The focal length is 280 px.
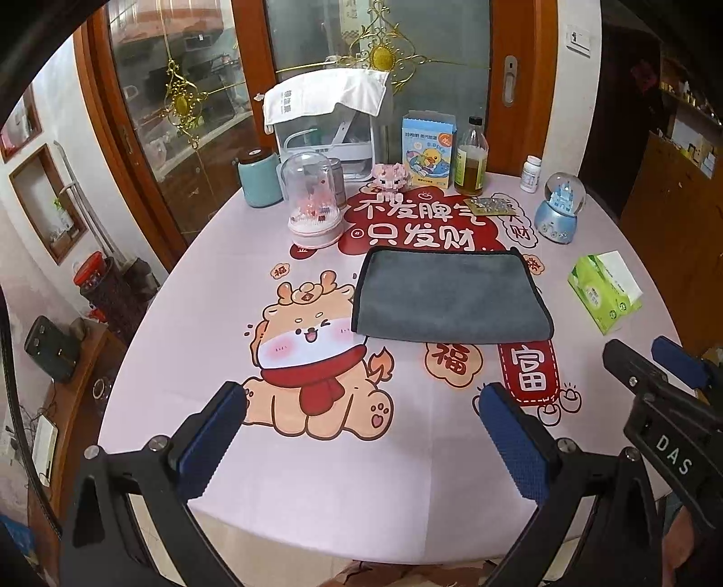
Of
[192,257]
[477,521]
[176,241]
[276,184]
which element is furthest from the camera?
[176,241]

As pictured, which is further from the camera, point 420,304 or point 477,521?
point 420,304

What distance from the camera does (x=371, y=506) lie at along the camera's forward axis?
0.246 metres

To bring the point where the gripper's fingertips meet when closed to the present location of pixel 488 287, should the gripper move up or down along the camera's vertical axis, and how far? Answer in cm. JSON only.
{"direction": "up", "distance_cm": 6.4}

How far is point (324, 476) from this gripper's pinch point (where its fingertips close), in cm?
21.7

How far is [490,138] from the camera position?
2.116 ft

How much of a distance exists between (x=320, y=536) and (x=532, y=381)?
330 millimetres

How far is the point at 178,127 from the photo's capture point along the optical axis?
27.87 inches

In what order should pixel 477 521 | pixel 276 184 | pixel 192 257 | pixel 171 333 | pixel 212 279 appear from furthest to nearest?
pixel 276 184 → pixel 192 257 → pixel 212 279 → pixel 171 333 → pixel 477 521

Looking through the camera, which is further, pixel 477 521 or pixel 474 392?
pixel 474 392

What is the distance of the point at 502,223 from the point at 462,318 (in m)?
0.309

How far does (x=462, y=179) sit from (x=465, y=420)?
0.537 m

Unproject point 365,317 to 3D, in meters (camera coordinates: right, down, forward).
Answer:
(0.008, 0.016, 0.367)

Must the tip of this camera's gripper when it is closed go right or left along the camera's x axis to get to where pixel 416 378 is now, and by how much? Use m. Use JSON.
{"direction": "right", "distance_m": 0.073}

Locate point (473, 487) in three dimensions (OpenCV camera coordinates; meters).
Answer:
(0.129, 0.206, 0.246)

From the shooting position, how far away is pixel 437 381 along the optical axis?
33.6 centimetres

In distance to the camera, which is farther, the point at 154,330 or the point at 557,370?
the point at 154,330

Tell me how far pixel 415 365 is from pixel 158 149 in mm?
1234

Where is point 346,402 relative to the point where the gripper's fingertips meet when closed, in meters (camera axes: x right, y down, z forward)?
(-0.016, 0.085, 0.198)

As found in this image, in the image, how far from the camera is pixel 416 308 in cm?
39.0

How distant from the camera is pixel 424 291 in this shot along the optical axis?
16.41 inches

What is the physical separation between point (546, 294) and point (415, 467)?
14.11 inches

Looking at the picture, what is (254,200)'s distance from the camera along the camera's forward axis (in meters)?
0.625

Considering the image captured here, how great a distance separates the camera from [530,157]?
0.569 m

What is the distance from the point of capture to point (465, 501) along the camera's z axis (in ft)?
0.778

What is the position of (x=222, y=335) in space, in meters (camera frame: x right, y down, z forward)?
(-0.219, 0.048, 0.406)

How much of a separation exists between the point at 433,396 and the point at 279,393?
198 millimetres
